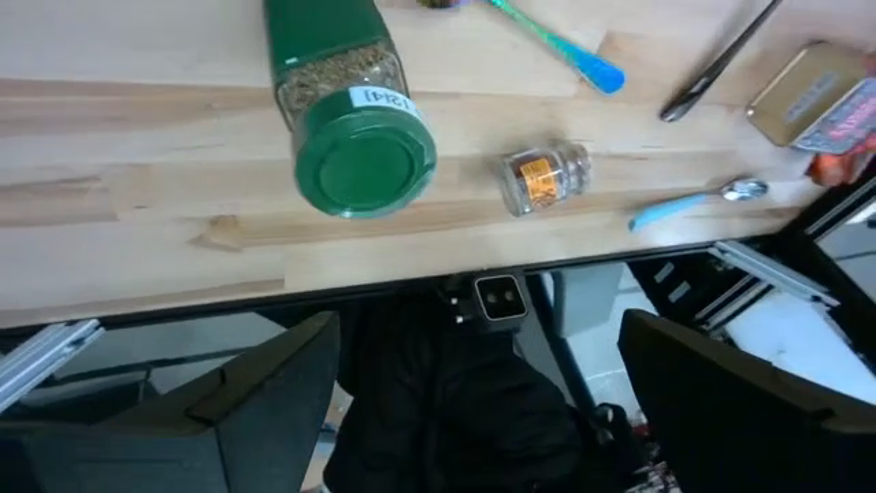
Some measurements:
Sliding the spice jar near (545, 171) straight sideways in the image until it meets the green-lidded jar near (363, 143), which direction would it travel: right or left?
(A) left
(B) right

A

With x set to the green-lidded jar near (363, 143)'s center column, would img[:, x:] contain the spice jar near (545, 171)'s center?
(A) no
(B) yes

B

